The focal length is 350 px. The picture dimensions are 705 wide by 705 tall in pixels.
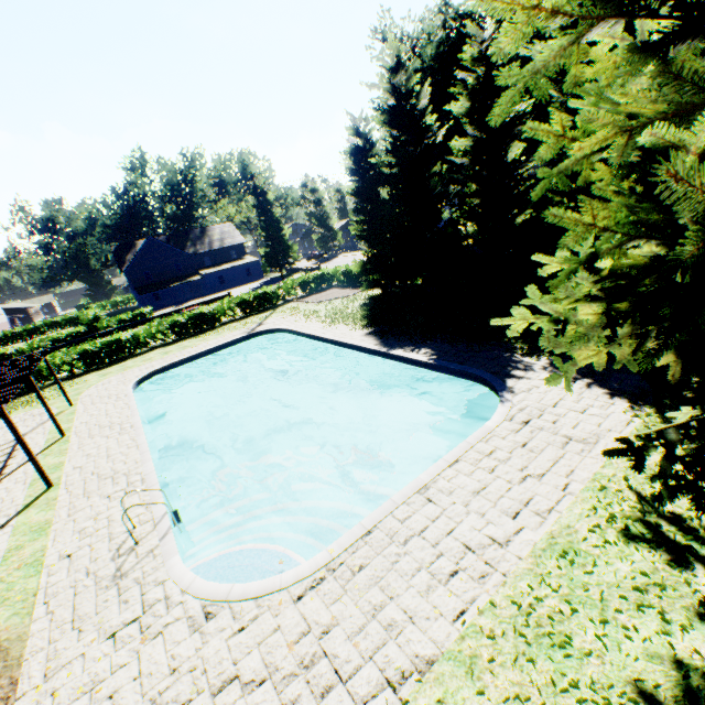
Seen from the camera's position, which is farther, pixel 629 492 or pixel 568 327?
pixel 629 492

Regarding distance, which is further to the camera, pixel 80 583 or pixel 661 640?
pixel 80 583

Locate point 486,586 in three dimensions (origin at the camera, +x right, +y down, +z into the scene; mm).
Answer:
(2079, 3637, 5477)

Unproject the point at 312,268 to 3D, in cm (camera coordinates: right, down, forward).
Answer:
(-613, -1285, 5375)

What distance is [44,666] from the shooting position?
592 cm

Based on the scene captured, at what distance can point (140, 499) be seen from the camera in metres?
9.71

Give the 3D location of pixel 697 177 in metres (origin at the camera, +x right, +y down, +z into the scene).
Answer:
(1.99, -1.01, 2.03)

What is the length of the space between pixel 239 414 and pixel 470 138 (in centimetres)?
1850

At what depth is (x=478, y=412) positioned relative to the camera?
12.6 meters

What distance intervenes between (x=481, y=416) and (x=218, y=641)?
991cm

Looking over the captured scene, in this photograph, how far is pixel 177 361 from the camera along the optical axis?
22953mm

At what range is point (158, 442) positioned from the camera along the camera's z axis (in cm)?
1902

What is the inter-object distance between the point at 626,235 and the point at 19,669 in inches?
454

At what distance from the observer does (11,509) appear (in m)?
10.8

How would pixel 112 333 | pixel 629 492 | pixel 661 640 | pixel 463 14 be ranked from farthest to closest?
pixel 112 333 → pixel 463 14 → pixel 629 492 → pixel 661 640

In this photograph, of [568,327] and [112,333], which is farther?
[112,333]

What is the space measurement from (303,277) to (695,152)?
112 feet

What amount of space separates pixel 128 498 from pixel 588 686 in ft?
35.2

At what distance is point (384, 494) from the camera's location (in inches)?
403

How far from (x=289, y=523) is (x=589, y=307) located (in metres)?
7.89

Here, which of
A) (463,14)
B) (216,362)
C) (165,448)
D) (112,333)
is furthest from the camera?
(112,333)

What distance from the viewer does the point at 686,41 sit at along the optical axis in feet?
11.9

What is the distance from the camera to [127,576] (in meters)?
7.30
